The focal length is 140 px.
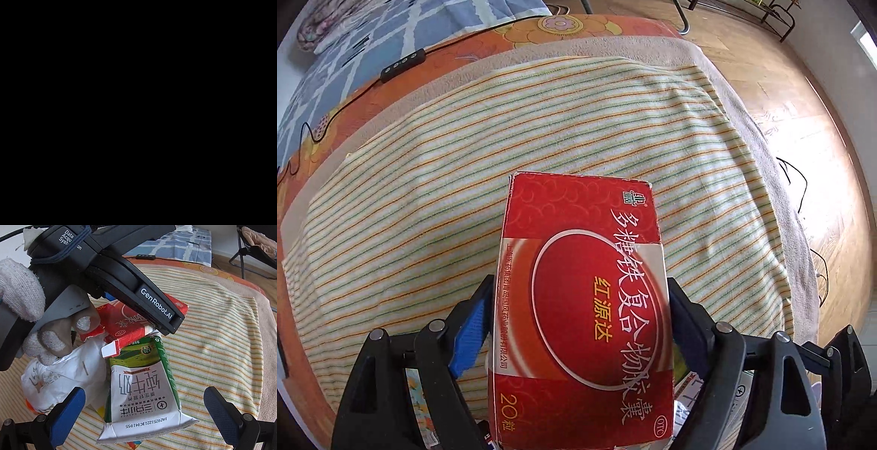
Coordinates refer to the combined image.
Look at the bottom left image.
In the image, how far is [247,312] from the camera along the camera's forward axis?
218 millimetres

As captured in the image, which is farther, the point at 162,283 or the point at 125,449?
the point at 162,283

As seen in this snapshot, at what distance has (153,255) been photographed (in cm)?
42.3

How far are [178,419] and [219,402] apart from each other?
44 mm

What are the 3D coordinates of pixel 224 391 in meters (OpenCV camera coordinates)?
(0.113, 0.070, 0.149)

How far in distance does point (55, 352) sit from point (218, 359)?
20.1cm

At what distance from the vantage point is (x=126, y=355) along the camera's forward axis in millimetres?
160

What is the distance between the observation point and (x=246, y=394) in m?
0.138

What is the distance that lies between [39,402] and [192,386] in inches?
7.33

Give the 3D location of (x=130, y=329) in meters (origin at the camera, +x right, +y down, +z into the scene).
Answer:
(-0.008, -0.008, 0.149)

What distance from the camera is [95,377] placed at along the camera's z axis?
15.7 centimetres

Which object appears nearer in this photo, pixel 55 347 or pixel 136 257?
pixel 55 347

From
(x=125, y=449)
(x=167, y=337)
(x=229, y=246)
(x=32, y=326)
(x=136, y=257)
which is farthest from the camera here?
(x=229, y=246)

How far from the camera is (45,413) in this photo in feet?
0.406

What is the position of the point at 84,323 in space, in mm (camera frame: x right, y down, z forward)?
(-48, -13, 120)

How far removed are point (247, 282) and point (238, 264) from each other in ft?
3.641

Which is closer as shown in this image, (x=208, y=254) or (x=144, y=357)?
(x=144, y=357)

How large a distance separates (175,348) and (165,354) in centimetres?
4.1

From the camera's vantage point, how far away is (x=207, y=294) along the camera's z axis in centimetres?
25.5

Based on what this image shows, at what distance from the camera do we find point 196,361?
180 millimetres

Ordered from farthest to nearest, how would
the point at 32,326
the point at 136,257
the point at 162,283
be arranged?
the point at 136,257 → the point at 162,283 → the point at 32,326

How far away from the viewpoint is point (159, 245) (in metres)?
0.599
